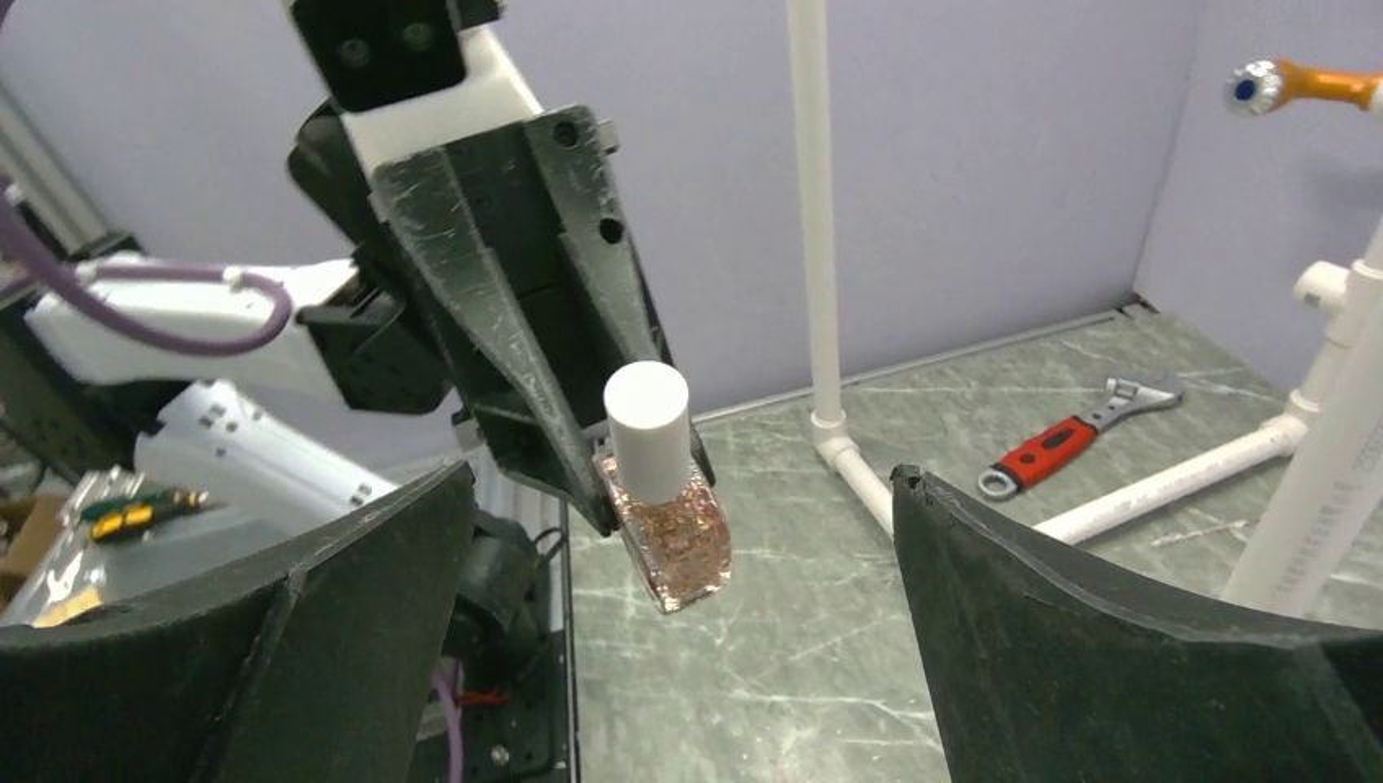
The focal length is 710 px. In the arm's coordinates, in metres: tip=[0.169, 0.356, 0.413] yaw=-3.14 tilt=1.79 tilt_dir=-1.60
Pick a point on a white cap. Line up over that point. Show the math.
White cap: at (646, 387)
Spot straight below the gripper: (677, 477)
Gap right in the picture ≈ -0.003 m
Gap up in the picture ≈ 0.005 m
Picture right, in the arm's axes = (cos(yaw), sin(yaw)) = (cos(-3.14), sin(-3.14)) = (-1.000, -0.002)
Picture up, in the arm's axes = (-sin(yaw), cos(yaw)) = (0.002, -1.000)
Move = gap right × picture right + gap up × picture up = -0.003 × (-1.000, -0.002) + 0.005 × (0.002, -1.000) = (0.003, -0.005) m
New position = tip + move = (0.169, 0.356) + (0.003, -0.005) = (0.172, 0.351) m
Length of the move = √(0.003² + (-0.005)²) = 0.006 m
Lined up to begin with (within 0.02 m)? 0.006 < 0.02, so yes
